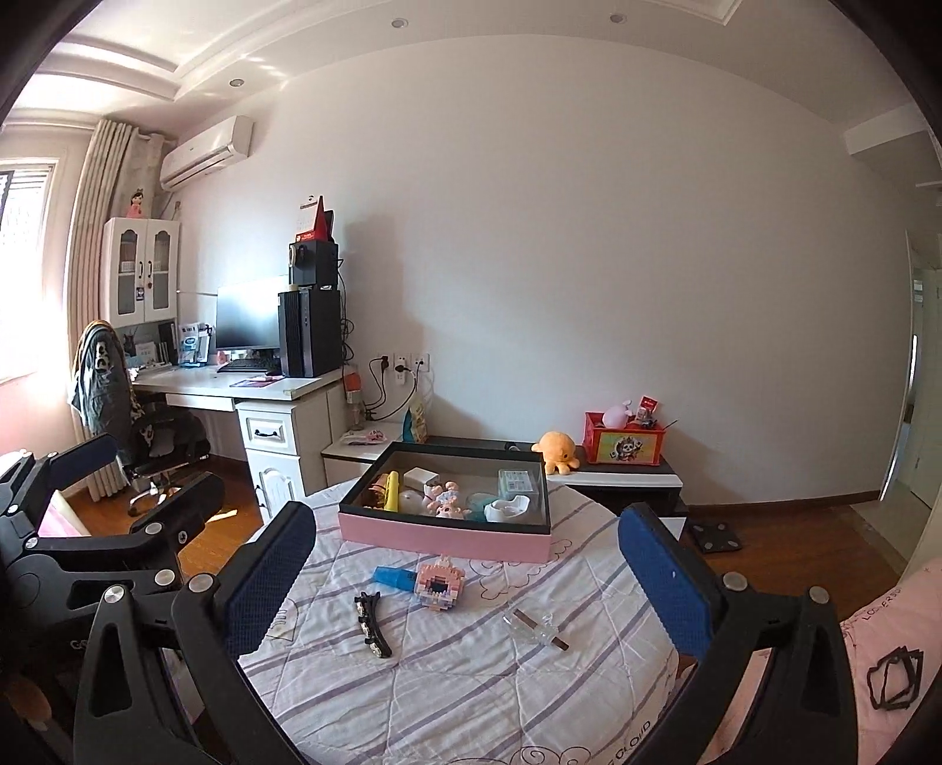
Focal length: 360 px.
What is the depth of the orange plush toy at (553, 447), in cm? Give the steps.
Real span ~ 17.6 cm
Opposite edges: (545, 434), (568, 472)
Span in the image = sqrt((568 - 545)**2 + (472 - 434)**2) = 44 px
Distance = focal length * real span / span in the image = 360 * 17.6 / 44 = 144.0 cm
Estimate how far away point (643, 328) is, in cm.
147.1
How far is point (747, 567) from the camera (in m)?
1.16
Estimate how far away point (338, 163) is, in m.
1.50
